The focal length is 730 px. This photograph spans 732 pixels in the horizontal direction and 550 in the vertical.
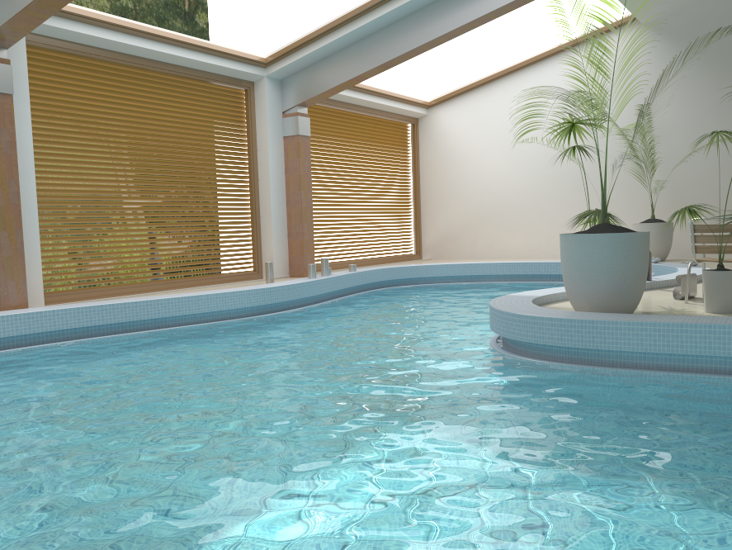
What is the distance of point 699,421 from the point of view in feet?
11.9

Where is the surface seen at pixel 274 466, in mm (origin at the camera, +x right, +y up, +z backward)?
(-396, -826, -3139)

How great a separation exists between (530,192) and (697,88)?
340 centimetres

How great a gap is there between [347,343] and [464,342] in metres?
1.01

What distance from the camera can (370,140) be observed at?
1447 centimetres

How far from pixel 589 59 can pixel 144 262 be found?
254 inches

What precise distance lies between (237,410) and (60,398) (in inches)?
50.8

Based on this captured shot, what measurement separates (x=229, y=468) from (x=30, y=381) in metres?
2.74

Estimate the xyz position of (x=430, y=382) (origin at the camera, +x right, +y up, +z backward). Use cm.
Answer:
(41, -69, -471)

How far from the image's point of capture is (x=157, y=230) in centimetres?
988

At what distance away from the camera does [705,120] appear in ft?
42.0

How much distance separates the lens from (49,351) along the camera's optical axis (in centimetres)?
651

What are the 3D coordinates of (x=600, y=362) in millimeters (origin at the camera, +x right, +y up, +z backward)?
(1617, -608, -5086)

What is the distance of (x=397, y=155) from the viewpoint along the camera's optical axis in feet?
50.7

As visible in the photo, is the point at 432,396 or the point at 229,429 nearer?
the point at 229,429

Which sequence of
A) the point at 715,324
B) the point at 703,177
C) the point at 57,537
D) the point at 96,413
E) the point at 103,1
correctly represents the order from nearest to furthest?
the point at 57,537 → the point at 96,413 → the point at 715,324 → the point at 703,177 → the point at 103,1

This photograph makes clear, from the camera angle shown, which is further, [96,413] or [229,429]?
[96,413]

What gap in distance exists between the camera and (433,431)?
3.60 meters

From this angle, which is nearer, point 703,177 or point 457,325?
point 457,325

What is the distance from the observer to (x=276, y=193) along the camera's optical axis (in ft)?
36.9

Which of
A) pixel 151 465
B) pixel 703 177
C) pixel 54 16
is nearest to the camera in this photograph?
pixel 151 465

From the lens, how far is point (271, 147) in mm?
11154

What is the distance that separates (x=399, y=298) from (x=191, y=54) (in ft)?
14.1
